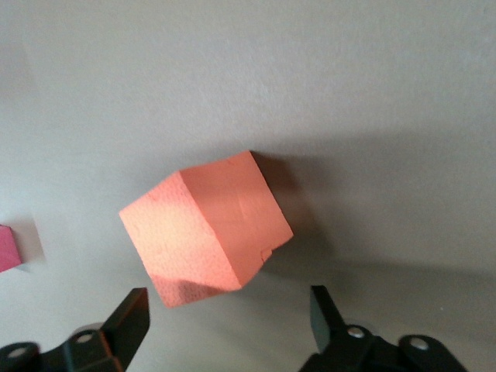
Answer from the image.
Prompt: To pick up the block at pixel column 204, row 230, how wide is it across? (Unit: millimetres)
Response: approx. 57 mm

